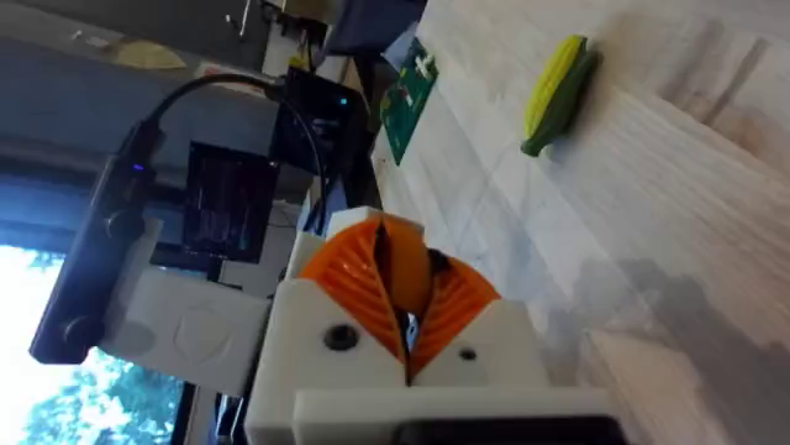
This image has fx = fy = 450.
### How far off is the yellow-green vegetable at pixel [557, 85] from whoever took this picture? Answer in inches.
12.9 in.

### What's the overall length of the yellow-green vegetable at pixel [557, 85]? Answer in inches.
3.6 in.

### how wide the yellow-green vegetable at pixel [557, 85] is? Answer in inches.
1.4 in.

